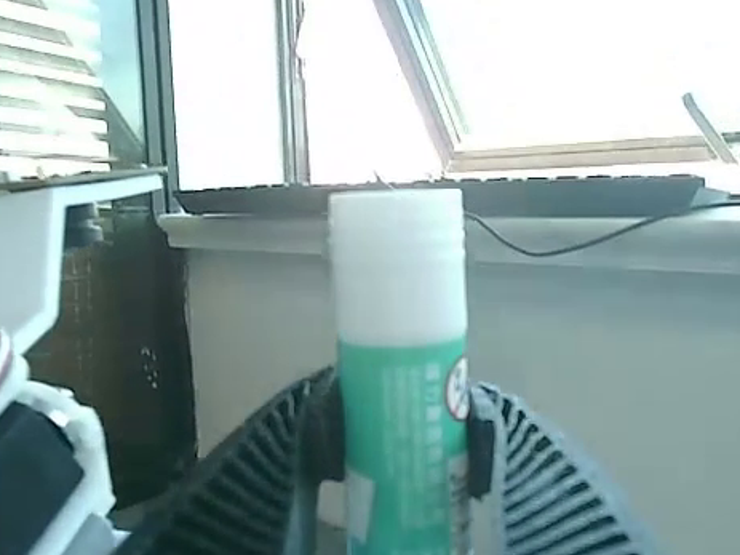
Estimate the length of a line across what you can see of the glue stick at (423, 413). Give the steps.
Physical span ≈ 2.0 cm
Edge pixels: (344, 415), (467, 412)
Apparent span = √((467 - 344)² + (415 - 412)²) = 123 px
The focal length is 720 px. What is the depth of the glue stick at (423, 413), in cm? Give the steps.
Distance from the camera = focal length × physical span / apparent span = 720 × 2.0 / 123 = 11.7 cm
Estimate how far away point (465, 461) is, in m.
0.119
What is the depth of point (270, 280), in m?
0.642
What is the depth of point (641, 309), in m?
0.451
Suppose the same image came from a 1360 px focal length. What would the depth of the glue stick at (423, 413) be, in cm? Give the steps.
Distance from the camera = focal length × physical span / apparent span = 1360 × 2.0 / 123 = 22.1 cm
